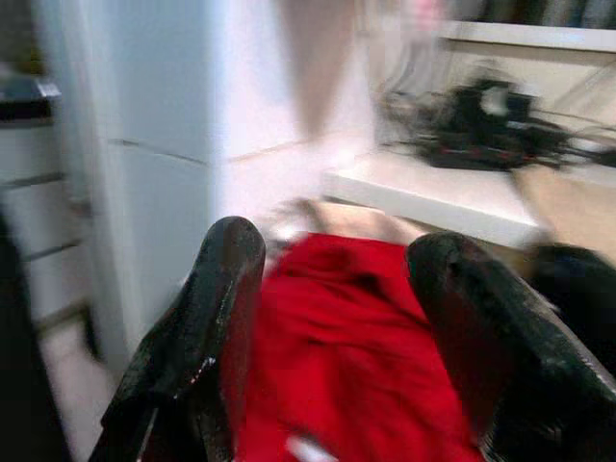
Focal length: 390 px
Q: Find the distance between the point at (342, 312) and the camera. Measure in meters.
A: Roughly 0.250 m
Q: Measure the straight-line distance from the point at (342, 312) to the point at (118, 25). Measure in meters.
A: Roughly 0.312 m
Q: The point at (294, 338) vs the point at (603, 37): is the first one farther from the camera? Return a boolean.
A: False
